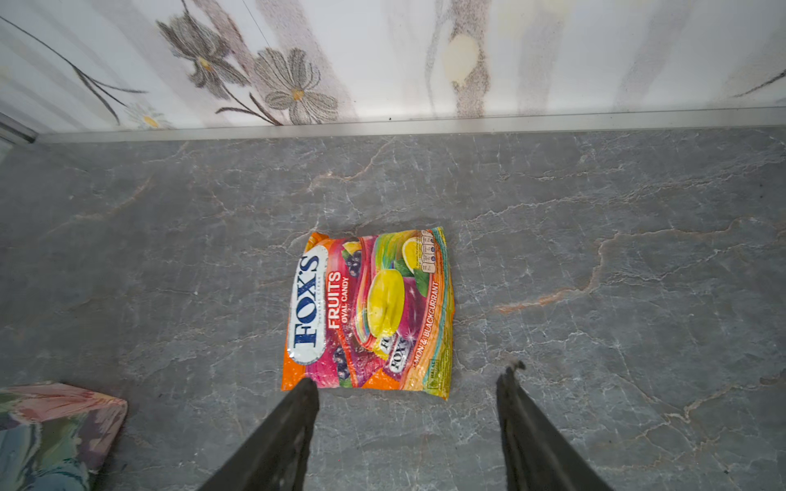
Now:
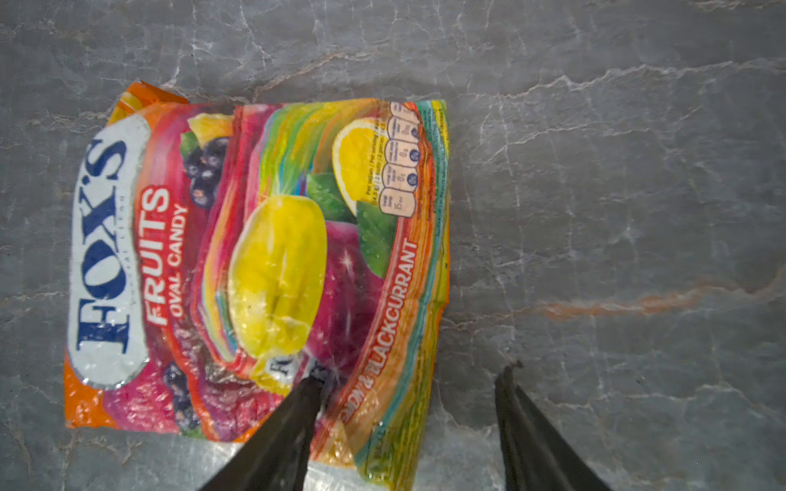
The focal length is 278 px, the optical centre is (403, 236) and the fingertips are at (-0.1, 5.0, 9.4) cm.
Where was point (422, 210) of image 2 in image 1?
[438, 270]
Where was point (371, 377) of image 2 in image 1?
[425, 338]
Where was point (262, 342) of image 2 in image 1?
[379, 329]
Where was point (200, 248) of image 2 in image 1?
[355, 292]
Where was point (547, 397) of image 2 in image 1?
[505, 349]
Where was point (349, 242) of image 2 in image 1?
[412, 284]
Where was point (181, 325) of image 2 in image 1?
[345, 327]
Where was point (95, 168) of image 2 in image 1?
[305, 267]
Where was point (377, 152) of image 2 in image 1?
[418, 249]
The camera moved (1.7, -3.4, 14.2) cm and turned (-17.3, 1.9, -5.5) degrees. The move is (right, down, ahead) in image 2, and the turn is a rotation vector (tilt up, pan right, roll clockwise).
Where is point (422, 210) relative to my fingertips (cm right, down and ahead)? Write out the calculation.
Match in image 1: (438, 270)
Lens distortion: small, but non-square pixels can throw off triangulation
Depth by eye ≈ 9.4 cm
Right of the camera = (x - centre x) × depth / focal length = (422 - 403) × 9.4 / 278 = 0.6 cm
Down from the camera = (y - centre y) × depth / focal length = (210 - 236) × 9.4 / 278 = -0.9 cm
From the fingertips = (right, down, depth) - fingertips = (0.6, -0.9, 9.4) - (-0.1, 5.0, 9.4) = (0.7, -5.9, 0.0) cm
Would closing now pinch that exact spot? no
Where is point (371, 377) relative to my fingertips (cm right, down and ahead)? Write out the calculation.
Match in image 1: (425, 338)
Lens distortion: small
With the camera's turn undone = (425, 338) rotated by (17.3, -1.9, 5.5) degrees = (409, 251)
Parallax in y = 251 - 377 = -126 px
Pixels from centre = 251 - 236 = 15 px
Depth = (focal length × move down - pixels from centre × move ahead) / parallax = (278 × (-3.4) - 15 × 14.2) / (-126) = (-945.2 - 213) / (-126) = -1158.2 / (-126) = 9.2 cm
Right of the camera ≈ -1.1 cm
Down from the camera ≈ 4.4 cm
From the fingertips = (right, down, depth) - fingertips = (-1.1, 4.4, 9.2) - (-0.1, 5.0, 9.4) = (-1.0, -0.6, -0.2) cm
Would closing now pinch that exact spot? yes
